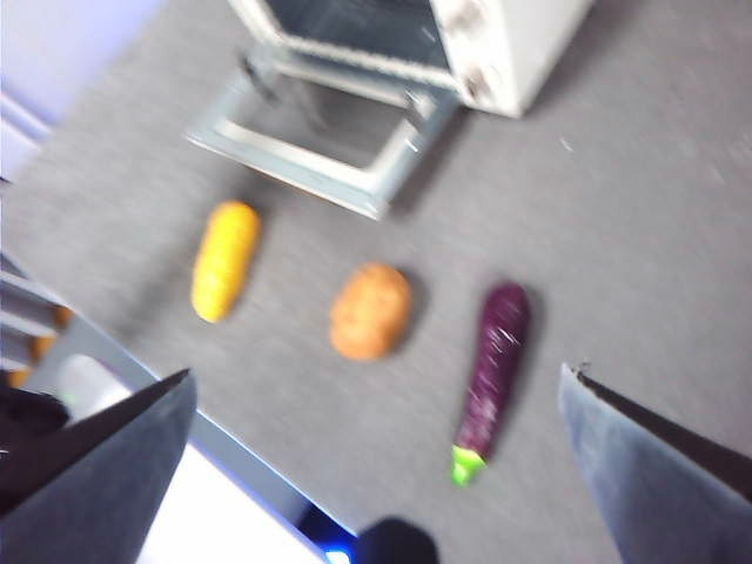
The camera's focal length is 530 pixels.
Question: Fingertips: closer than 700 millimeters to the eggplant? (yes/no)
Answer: yes

